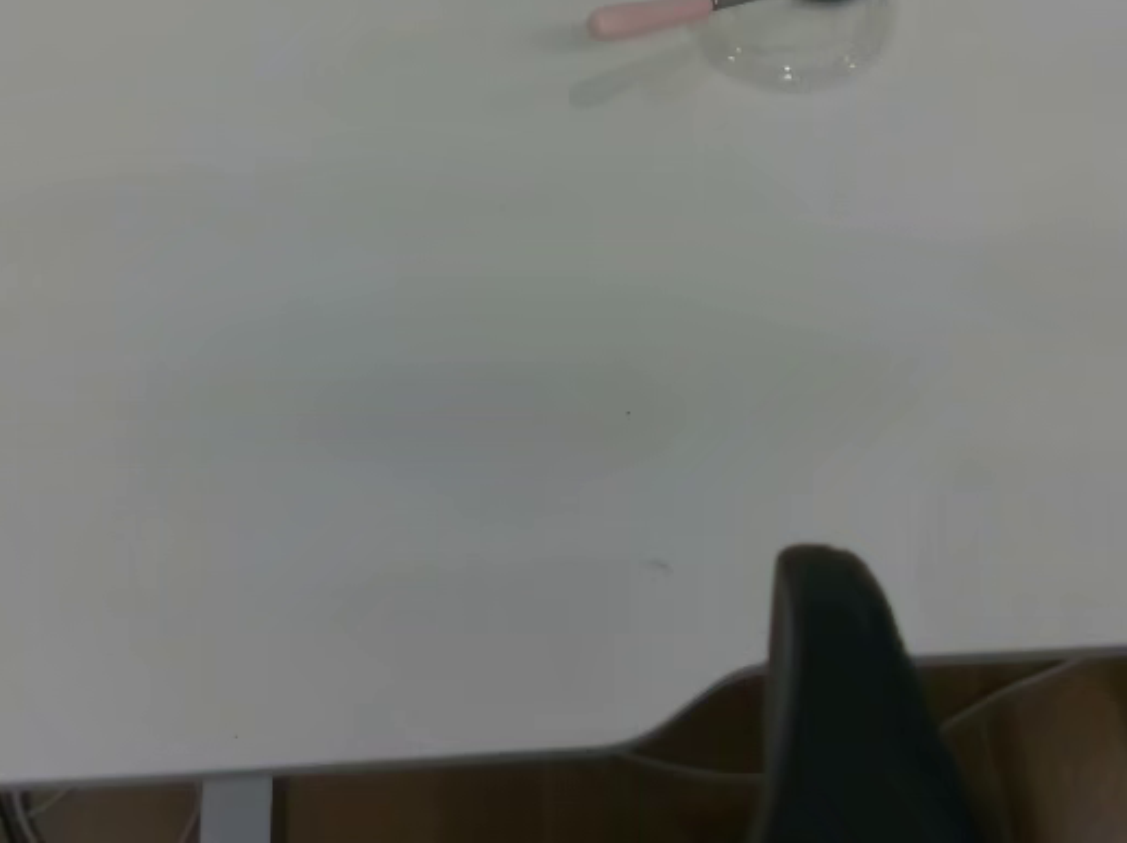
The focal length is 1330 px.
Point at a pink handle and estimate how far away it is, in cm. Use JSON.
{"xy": [617, 20], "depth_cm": 56.9}
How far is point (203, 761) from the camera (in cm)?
44.6
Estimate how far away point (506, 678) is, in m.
0.457
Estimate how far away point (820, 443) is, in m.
0.492
